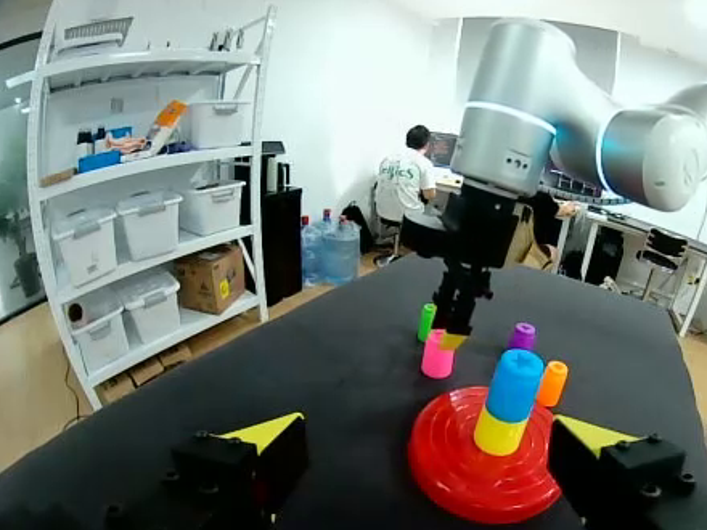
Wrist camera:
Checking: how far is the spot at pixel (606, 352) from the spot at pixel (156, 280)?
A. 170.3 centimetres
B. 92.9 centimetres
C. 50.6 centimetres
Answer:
A
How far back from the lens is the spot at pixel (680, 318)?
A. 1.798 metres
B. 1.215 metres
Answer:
A
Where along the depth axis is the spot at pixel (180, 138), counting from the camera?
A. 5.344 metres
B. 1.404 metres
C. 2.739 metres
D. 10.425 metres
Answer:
B
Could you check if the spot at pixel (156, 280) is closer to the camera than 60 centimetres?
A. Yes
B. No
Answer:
B
